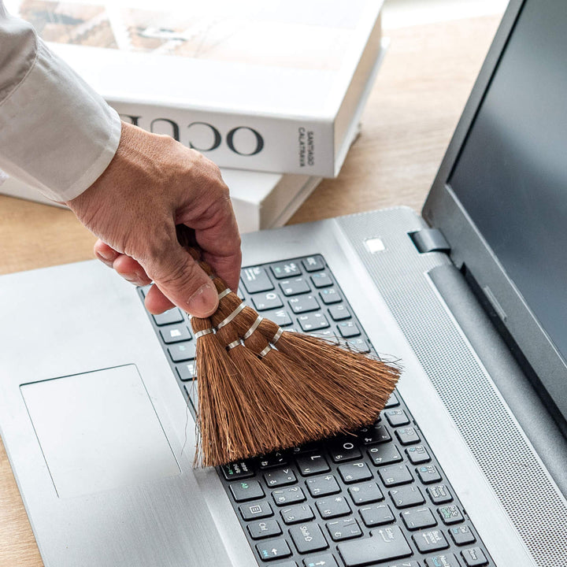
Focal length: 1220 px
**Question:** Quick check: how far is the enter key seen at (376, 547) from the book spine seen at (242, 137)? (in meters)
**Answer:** 0.291 m

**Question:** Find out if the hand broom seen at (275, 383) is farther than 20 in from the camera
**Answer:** Yes

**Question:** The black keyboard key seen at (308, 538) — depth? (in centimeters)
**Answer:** 61.6 cm

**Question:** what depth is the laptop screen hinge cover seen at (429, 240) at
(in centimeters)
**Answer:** 77.9 cm

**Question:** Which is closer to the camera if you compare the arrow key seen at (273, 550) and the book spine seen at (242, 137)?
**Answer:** The arrow key

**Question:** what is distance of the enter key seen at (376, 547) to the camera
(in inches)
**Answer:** 24.1 in

